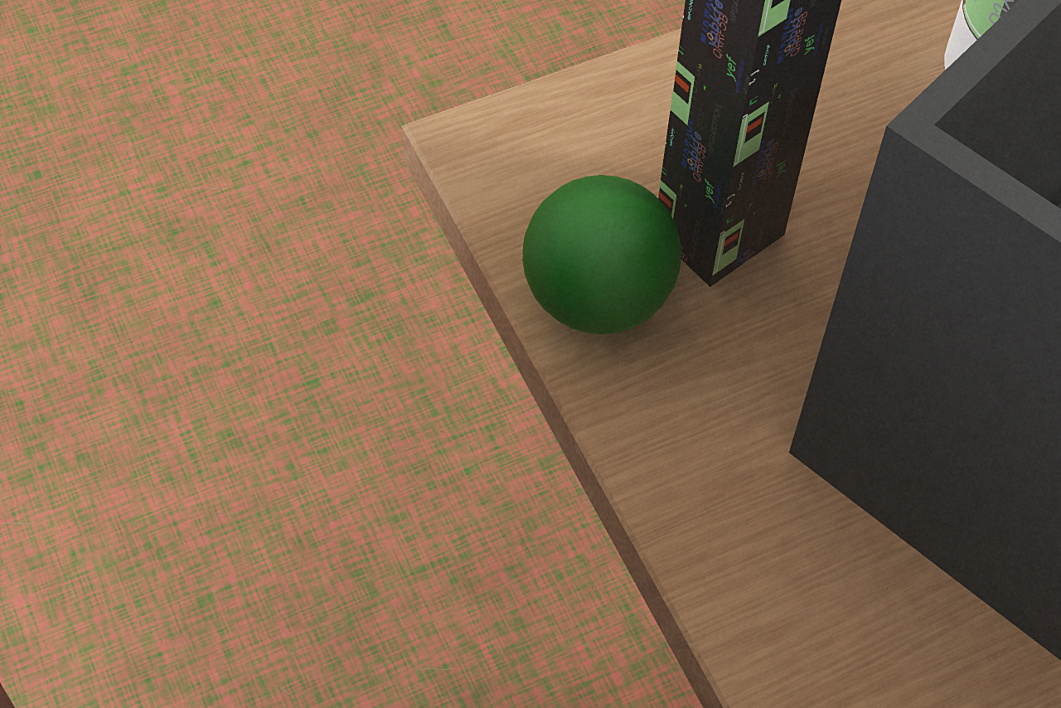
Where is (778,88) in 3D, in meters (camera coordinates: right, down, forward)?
(0.099, -0.106, 0.724)

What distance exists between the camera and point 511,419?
165.0 centimetres

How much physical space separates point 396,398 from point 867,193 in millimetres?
1068

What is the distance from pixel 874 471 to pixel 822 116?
0.703ft

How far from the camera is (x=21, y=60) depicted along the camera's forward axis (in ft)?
6.109

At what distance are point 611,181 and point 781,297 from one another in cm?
10.4

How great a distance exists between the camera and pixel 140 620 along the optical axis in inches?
60.51

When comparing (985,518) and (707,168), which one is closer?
(985,518)

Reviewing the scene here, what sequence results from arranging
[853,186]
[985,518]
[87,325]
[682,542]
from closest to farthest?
[985,518] < [682,542] < [853,186] < [87,325]

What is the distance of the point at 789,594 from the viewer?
74.3 centimetres

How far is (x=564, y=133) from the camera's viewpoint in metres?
0.868

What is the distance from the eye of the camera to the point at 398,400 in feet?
5.438

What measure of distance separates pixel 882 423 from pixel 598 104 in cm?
24.7

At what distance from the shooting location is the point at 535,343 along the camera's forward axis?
31.66 inches

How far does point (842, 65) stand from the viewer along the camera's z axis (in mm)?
895

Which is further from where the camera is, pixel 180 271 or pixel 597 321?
pixel 180 271

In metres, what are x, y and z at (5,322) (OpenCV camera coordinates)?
(-0.490, -0.030, 1.693)
